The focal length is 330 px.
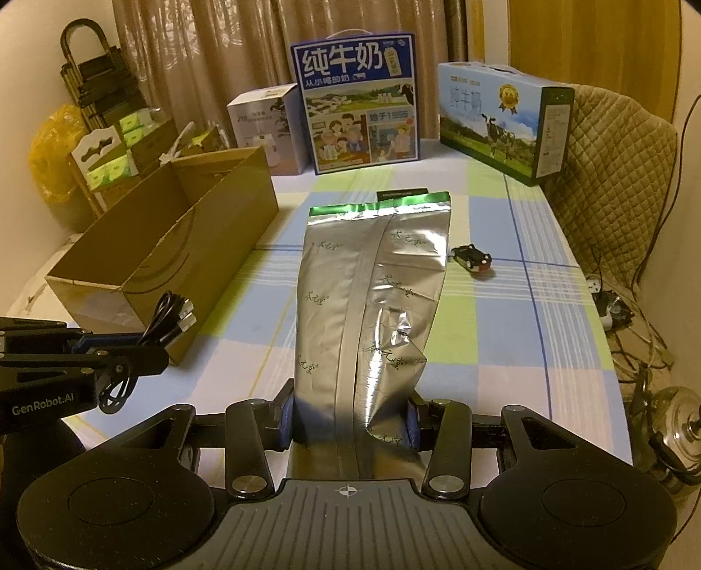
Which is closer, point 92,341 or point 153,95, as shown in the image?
point 92,341

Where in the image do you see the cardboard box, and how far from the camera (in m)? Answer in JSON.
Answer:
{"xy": [168, 247], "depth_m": 0.329}

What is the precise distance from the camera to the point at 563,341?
31.8cm

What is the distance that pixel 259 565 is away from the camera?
0.035 meters

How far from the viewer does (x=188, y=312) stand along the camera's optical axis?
0.198 meters

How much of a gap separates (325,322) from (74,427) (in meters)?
0.419

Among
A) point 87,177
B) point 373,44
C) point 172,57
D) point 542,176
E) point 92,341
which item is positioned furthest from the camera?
point 172,57

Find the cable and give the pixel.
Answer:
[168, 314]

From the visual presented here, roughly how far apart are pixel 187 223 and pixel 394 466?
0.353 metres

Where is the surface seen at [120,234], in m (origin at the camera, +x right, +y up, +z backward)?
(-0.378, 0.090, -0.457)

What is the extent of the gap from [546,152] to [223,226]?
578mm

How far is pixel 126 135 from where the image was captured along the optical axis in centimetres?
125.5

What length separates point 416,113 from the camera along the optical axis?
1.975 feet

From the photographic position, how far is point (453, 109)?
0.643 meters

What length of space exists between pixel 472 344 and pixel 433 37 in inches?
55.73

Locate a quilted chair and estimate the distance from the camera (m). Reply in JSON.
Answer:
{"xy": [618, 175], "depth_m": 0.612}

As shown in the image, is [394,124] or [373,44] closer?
[373,44]

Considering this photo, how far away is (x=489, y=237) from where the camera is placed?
465 millimetres

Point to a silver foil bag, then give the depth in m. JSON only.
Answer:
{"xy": [371, 301], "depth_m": 0.122}

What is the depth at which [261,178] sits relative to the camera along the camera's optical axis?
506 millimetres

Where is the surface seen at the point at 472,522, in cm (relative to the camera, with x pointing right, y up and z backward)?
(2.1, -4.0, -4.4)
